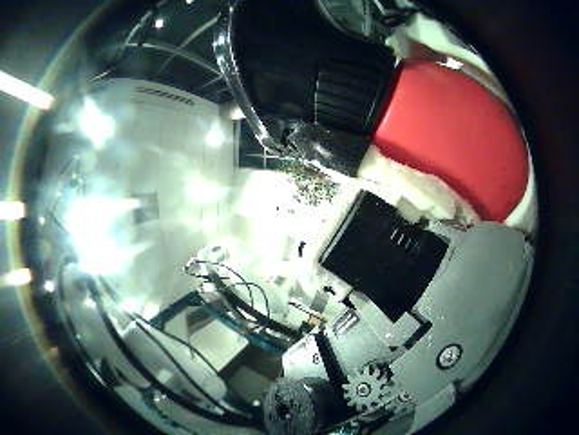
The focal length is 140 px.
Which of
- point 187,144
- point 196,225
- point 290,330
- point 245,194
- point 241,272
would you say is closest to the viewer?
point 290,330

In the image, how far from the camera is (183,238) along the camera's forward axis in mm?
2566

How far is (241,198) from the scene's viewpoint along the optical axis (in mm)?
3864

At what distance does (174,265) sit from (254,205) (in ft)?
8.188

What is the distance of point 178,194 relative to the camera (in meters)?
2.253

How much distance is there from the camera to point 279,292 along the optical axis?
1.323 ft

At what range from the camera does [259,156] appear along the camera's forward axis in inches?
142.99

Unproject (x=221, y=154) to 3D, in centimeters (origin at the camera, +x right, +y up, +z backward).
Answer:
(-170.5, 151.4, -314.3)

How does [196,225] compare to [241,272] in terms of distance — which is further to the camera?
[196,225]

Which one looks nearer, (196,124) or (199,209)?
(196,124)

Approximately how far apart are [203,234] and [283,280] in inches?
136.99

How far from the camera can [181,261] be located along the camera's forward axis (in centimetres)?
255.2

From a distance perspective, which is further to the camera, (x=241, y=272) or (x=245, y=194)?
(x=245, y=194)

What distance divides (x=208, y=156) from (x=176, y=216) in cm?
150.6

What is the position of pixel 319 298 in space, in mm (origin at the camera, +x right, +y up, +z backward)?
(96, -262, -389)

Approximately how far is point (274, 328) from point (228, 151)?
3987 mm

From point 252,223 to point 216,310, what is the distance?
132.23 inches

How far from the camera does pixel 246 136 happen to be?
3661mm

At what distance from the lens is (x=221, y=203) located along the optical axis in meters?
3.629

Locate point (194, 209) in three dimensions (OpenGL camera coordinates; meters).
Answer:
(-2.123, 0.118, -2.749)

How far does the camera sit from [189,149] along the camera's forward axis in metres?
2.196

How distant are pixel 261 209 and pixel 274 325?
353.0 cm

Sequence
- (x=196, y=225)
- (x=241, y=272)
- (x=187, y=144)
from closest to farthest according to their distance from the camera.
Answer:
(x=241, y=272), (x=187, y=144), (x=196, y=225)
